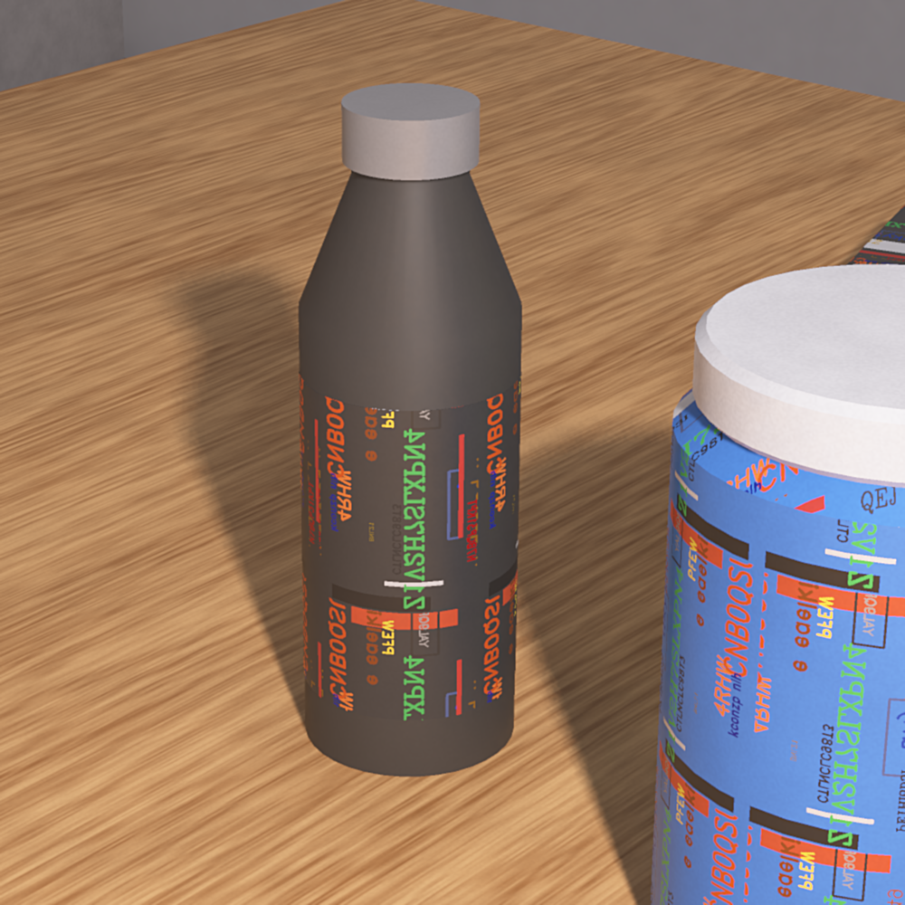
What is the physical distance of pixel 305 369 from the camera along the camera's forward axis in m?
0.572

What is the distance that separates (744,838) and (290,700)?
167 millimetres

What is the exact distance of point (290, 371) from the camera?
0.828m

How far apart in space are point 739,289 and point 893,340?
0.038 meters

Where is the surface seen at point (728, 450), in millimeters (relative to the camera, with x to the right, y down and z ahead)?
(51, 0, 474)

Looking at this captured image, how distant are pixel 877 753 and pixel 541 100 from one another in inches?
26.96

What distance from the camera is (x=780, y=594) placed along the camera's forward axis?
18.41 inches

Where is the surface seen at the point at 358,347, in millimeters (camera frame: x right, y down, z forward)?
(-20, -23, 556)

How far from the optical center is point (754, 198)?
99.8 cm

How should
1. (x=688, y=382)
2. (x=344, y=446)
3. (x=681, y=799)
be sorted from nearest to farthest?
(x=681, y=799) < (x=344, y=446) < (x=688, y=382)

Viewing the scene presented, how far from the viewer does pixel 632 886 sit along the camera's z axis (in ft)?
1.819

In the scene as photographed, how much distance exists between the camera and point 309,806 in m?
0.583

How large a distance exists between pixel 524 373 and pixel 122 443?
136 millimetres

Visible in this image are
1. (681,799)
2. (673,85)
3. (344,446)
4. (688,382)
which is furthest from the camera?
(673,85)

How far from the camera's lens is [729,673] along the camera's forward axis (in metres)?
0.482

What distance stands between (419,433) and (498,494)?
0.028 meters

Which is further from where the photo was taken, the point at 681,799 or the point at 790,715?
the point at 681,799

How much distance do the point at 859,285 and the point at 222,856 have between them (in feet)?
0.612

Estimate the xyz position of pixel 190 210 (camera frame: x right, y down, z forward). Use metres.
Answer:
(-0.099, -0.092, 0.979)

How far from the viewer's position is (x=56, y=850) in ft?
1.857

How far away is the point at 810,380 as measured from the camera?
46.2 cm

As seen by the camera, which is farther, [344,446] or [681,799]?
[344,446]

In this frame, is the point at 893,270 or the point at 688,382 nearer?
the point at 893,270
